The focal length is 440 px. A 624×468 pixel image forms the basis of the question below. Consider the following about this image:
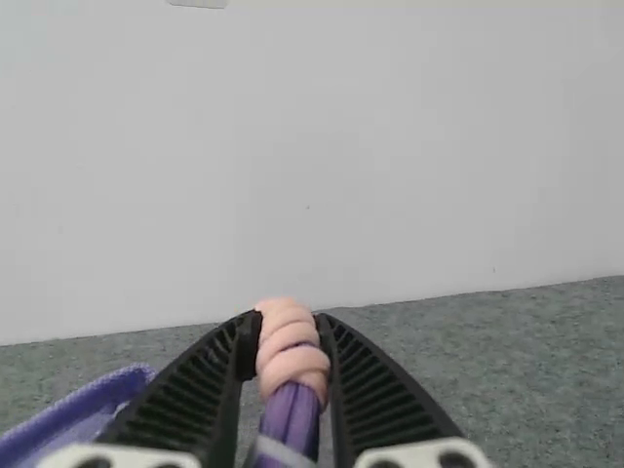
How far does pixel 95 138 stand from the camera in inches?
17.28

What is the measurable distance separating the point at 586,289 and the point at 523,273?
0.247 ft

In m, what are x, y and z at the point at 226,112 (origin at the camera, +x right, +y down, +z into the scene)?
(-0.097, -0.125, 0.451)

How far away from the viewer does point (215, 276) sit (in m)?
0.50

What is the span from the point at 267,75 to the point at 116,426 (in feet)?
1.37

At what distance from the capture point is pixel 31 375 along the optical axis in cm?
44.4

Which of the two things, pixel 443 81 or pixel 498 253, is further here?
pixel 498 253

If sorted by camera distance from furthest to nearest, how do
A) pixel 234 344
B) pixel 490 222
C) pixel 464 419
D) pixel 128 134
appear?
pixel 490 222
pixel 128 134
pixel 464 419
pixel 234 344

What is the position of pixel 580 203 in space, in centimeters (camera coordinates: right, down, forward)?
(32.5, -3.9, 55.5)

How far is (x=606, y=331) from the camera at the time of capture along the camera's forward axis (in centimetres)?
46.8

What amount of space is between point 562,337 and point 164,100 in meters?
0.47

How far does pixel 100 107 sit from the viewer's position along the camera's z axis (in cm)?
43.1

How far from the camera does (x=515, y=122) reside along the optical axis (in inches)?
19.95

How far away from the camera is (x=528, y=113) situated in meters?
0.51

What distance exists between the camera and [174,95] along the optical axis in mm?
439

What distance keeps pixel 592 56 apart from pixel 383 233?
1.009 ft

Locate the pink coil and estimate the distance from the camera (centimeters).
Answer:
[289, 351], 10.5 centimeters
